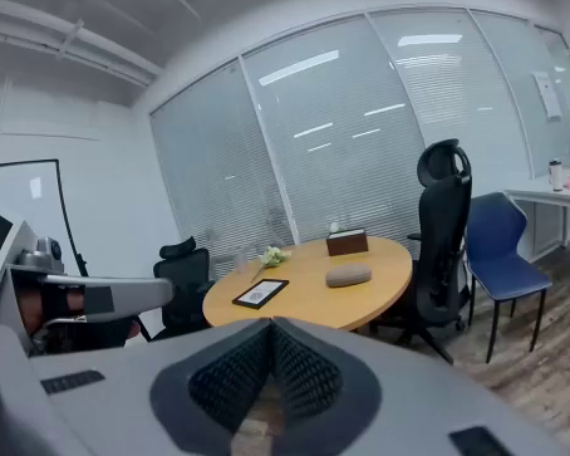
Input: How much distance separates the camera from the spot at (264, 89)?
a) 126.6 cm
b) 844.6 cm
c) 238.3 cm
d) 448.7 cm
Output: a)
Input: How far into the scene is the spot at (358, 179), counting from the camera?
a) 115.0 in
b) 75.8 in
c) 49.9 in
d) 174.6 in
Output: c)
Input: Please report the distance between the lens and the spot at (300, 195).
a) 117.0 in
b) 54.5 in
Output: b)
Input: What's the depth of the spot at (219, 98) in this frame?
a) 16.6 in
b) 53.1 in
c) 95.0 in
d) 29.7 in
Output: b)
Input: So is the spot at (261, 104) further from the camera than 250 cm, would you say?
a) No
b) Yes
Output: a)
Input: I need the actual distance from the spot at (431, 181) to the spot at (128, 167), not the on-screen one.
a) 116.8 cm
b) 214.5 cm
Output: b)
